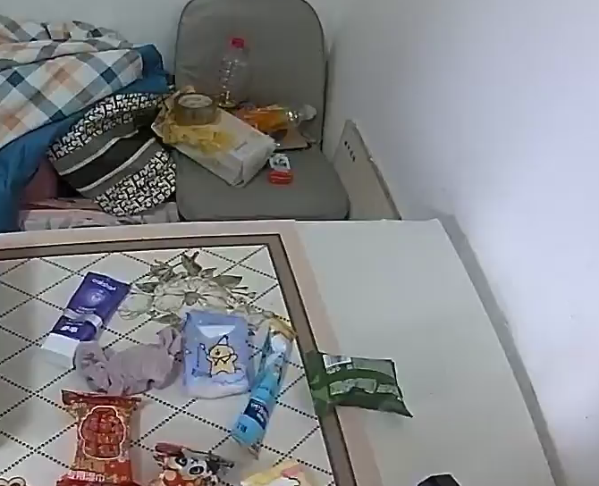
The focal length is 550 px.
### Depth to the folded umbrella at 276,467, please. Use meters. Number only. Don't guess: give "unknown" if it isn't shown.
unknown

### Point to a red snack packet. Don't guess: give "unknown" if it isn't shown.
101,439

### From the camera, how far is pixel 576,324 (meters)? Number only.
0.637

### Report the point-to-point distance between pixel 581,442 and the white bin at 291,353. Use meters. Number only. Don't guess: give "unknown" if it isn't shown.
unknown

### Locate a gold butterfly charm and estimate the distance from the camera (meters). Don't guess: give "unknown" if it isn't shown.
unknown

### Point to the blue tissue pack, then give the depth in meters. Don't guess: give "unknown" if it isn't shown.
215,354, 0.569 meters

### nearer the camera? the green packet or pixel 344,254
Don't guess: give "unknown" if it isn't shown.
green packet

